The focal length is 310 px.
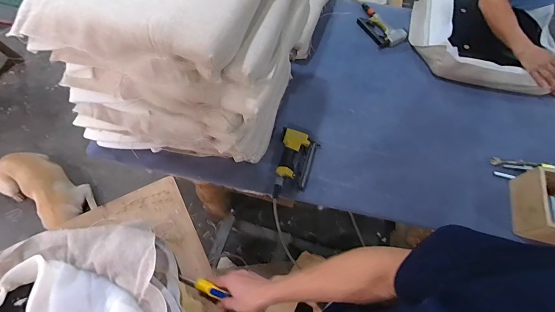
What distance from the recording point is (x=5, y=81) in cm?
206.8

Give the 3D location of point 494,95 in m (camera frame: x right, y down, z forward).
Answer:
(0.820, -0.231, 1.177)

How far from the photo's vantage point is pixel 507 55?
48.02 inches

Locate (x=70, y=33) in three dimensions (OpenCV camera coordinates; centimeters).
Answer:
(-42.0, -24.7, 63.0)

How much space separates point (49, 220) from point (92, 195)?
232mm

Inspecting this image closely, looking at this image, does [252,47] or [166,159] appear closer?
[252,47]

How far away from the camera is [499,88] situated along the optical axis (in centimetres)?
117.3

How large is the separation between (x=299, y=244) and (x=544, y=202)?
39.85 inches

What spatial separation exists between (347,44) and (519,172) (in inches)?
31.90

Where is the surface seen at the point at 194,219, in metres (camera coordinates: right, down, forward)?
(-0.481, 0.367, 1.804)

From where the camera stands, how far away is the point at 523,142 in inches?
46.66

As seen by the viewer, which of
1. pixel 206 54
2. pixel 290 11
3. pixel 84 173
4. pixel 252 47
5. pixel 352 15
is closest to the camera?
pixel 206 54

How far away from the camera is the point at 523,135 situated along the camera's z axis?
46.79 inches

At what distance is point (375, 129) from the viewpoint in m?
1.17

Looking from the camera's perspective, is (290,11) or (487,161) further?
(487,161)

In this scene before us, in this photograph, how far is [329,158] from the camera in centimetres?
111.0

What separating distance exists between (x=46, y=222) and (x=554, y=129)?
228.7cm

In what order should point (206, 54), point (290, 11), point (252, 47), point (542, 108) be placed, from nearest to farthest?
point (206, 54) → point (252, 47) → point (290, 11) → point (542, 108)

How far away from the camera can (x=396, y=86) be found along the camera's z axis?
4.080ft

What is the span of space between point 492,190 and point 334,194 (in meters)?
0.54

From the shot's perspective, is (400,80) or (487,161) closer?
(487,161)

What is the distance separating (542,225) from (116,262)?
1.12 m

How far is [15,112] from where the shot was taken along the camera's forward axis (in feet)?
6.39
